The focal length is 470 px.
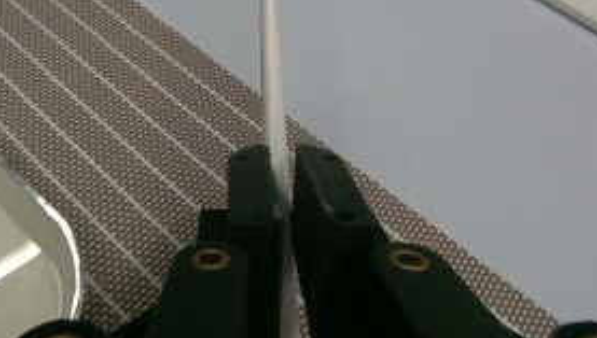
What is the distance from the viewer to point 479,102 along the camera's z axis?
200mm

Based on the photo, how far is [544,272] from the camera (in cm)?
16.5

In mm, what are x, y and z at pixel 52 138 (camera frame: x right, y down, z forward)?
(-84, -10, 150)

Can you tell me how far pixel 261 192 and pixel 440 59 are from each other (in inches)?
5.94

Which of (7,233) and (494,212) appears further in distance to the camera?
(494,212)

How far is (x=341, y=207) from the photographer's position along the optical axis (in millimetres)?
79

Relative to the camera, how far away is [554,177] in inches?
7.37

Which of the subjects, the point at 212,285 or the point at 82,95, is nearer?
the point at 212,285

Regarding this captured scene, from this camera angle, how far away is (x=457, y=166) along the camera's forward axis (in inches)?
7.10

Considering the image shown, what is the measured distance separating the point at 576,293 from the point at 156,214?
137 millimetres

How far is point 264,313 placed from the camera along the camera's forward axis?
7.8cm

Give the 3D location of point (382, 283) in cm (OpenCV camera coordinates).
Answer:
(1.1, 1.6, 6.8)

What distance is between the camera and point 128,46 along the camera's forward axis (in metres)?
0.178

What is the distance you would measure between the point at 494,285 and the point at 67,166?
0.468ft

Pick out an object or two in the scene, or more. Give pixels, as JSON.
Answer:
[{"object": "thin white stick", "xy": [268, 57]}]

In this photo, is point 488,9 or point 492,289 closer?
point 492,289

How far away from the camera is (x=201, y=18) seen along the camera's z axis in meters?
0.194

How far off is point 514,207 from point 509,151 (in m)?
0.024
